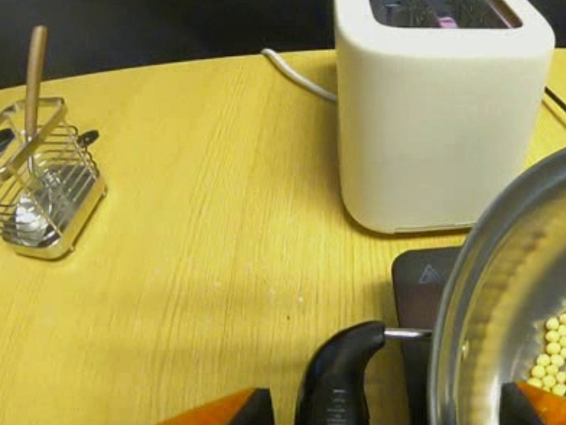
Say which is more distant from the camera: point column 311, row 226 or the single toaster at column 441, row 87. point column 311, row 226
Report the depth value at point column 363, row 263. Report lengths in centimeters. 31.9cm
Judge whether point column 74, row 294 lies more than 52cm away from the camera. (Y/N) N
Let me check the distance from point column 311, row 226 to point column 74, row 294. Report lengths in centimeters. 19.7cm
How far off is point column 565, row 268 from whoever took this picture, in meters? 0.206m
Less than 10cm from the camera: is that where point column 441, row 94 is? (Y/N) N
